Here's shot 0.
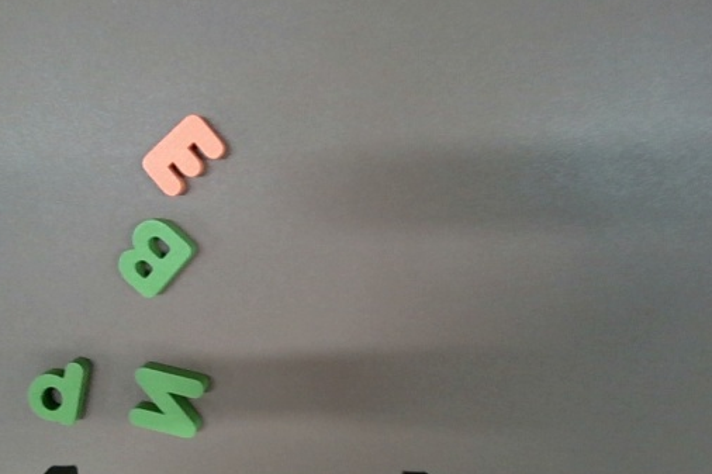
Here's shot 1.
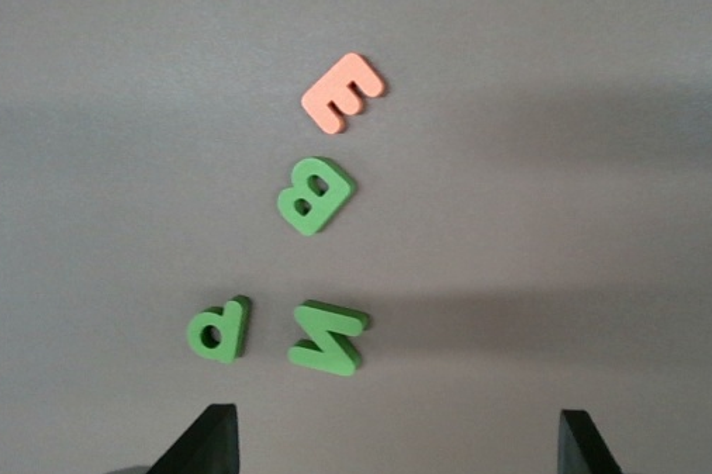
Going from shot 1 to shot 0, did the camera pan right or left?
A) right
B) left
A) right
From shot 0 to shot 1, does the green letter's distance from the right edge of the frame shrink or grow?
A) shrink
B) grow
A) shrink
